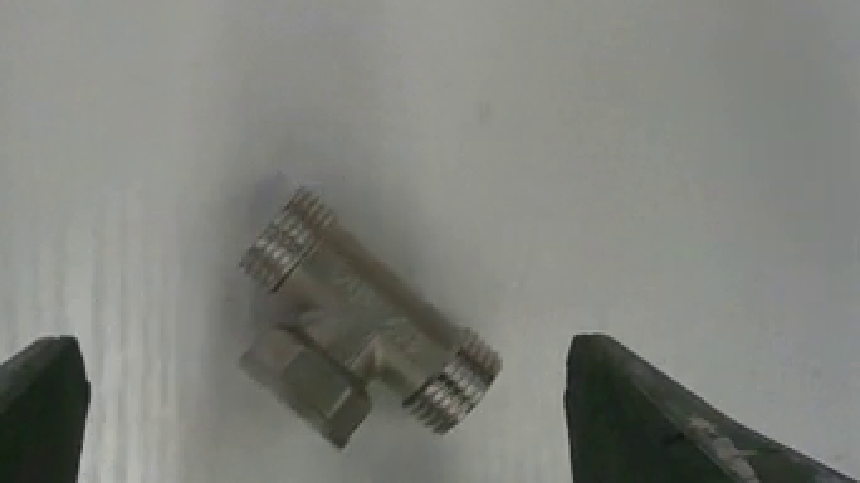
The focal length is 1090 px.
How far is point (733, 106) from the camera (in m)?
0.22
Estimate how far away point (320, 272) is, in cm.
20.8
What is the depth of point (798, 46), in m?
0.22
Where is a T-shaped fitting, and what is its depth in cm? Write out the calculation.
Pixel: (363, 335)
Edges: (247, 253), (448, 428)
Size in pixels = √((448 - 247)² + (428 - 253)²) = 267 px
True size ≈ 5.1 cm
Distance from the camera = focal length × true size / size in pixels = 1090 × 5.1 / 267 = 20.8 cm
